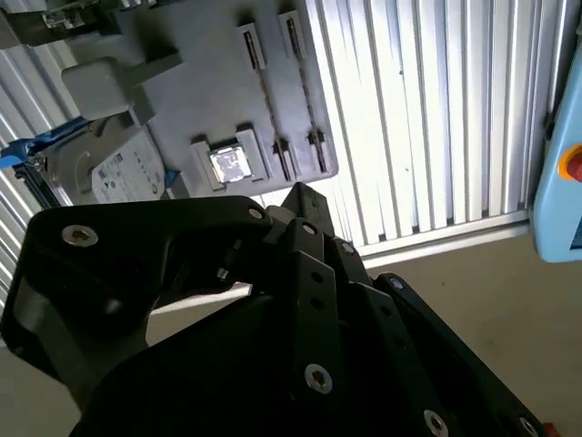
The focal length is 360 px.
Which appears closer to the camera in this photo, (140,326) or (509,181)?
(140,326)

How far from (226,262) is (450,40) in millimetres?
314

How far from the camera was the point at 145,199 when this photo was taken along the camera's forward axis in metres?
0.313

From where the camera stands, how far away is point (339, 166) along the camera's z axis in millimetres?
378

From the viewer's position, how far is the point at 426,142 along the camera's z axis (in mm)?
366

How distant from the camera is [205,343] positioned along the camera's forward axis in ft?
0.226

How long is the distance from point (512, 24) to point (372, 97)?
0.131 m

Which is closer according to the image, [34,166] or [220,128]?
[34,166]

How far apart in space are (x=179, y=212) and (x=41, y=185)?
0.172 metres

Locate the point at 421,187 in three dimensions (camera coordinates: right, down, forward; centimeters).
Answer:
(14.4, -3.4, 39.2)

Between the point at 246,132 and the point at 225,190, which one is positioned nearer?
the point at 246,132

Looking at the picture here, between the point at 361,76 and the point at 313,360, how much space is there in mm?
314

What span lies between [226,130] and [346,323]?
0.948 ft

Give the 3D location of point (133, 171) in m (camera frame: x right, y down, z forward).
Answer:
(-0.133, -0.039, 0.303)

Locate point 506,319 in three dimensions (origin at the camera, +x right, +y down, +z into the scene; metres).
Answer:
(0.309, 0.145, 0.509)

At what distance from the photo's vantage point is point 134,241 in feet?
0.261

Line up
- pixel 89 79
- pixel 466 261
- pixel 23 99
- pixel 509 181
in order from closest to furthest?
pixel 89 79, pixel 23 99, pixel 509 181, pixel 466 261

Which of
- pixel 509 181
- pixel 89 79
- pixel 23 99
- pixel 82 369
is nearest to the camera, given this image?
pixel 82 369

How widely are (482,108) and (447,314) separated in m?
0.291

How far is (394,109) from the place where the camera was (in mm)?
347

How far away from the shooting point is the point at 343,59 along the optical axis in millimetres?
323

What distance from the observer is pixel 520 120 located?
1.161ft

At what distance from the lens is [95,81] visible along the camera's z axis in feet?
0.644
